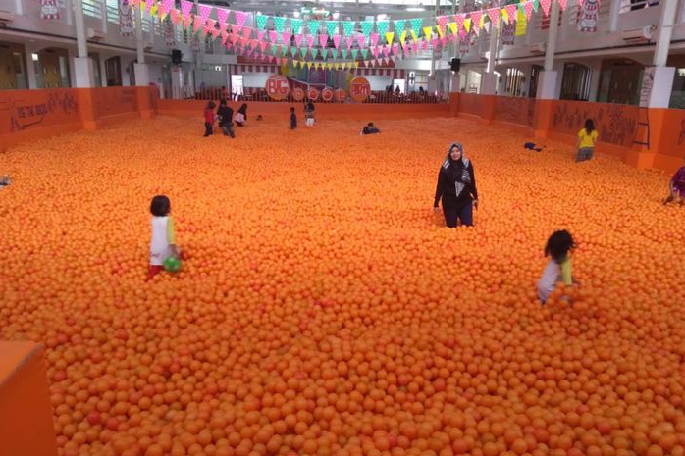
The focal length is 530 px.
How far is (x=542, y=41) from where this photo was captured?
2330cm

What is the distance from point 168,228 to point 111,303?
3.38 ft

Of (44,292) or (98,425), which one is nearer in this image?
(98,425)

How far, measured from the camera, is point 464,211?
7.97m

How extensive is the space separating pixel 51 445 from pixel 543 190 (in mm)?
10334

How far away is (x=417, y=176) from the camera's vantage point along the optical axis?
12435 millimetres

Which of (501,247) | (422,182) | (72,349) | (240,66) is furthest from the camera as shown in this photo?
(240,66)

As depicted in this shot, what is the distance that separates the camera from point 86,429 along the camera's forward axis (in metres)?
3.66

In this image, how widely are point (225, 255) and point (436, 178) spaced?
660 centimetres

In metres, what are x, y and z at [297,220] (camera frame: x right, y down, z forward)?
(-0.72, -0.13, 8.54)

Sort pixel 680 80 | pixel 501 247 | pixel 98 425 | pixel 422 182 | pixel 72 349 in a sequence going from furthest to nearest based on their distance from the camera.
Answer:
pixel 680 80
pixel 422 182
pixel 501 247
pixel 72 349
pixel 98 425

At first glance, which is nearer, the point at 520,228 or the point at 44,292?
the point at 44,292

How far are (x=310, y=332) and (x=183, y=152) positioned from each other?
1111cm

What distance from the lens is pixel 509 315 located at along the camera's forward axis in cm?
536

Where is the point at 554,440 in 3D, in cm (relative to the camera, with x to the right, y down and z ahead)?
(138, 138, 343)

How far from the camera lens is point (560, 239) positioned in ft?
17.0

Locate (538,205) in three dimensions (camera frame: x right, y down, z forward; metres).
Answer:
(3.62, -0.42, 9.75)

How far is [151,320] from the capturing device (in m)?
5.21

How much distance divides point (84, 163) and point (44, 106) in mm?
4741

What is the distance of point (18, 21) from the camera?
17769mm

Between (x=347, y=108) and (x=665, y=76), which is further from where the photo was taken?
(x=347, y=108)

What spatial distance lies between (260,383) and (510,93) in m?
32.2

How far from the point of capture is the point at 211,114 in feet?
60.1
